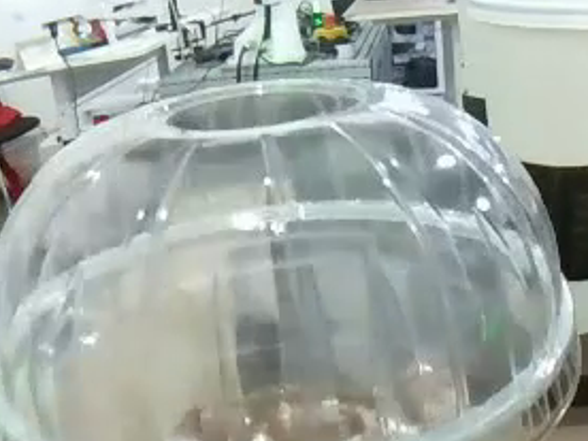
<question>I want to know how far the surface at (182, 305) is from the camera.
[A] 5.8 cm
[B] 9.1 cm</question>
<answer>B</answer>
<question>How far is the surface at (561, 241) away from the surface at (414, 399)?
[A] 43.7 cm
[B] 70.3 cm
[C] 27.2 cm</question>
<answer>C</answer>
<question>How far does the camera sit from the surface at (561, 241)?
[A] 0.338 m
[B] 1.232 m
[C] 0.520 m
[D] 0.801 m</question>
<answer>A</answer>
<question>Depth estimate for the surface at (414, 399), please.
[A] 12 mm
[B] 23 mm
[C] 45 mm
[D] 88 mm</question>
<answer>D</answer>
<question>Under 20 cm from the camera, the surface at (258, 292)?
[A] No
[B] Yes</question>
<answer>B</answer>
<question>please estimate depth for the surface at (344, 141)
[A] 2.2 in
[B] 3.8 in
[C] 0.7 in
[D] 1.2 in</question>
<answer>B</answer>
